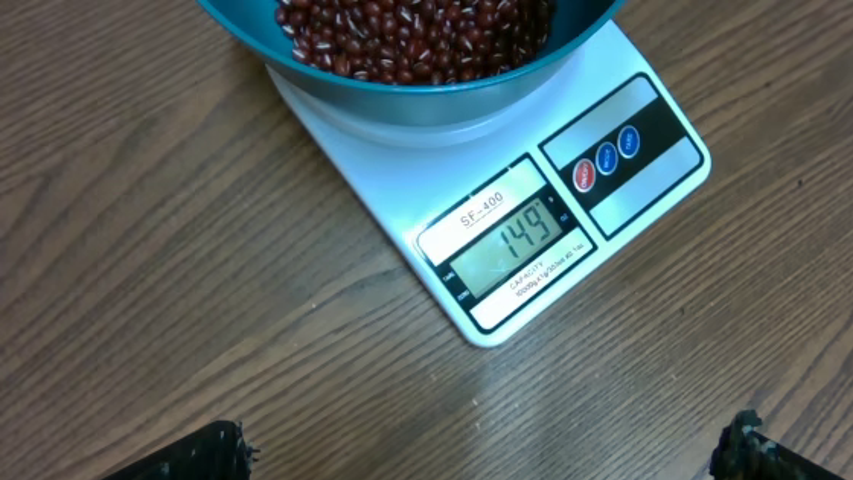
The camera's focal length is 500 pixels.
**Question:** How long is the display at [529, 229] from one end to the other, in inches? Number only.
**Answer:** 2.0

